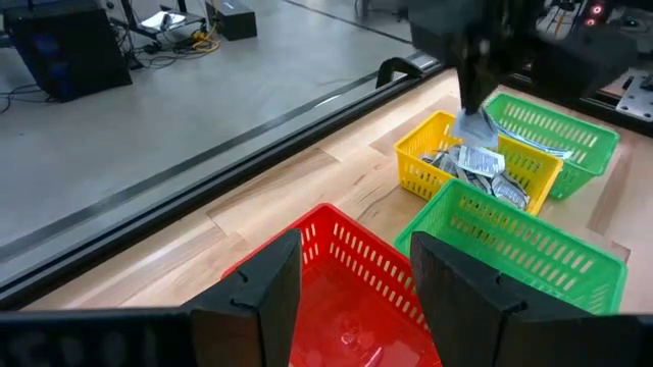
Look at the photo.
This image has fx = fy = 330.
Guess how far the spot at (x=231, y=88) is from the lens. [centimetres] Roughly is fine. 236
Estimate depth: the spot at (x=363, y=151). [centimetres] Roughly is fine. 45
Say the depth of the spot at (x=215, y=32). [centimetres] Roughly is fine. 307
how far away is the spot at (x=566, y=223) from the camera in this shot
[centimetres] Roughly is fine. 37
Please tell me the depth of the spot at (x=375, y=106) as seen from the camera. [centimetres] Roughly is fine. 53
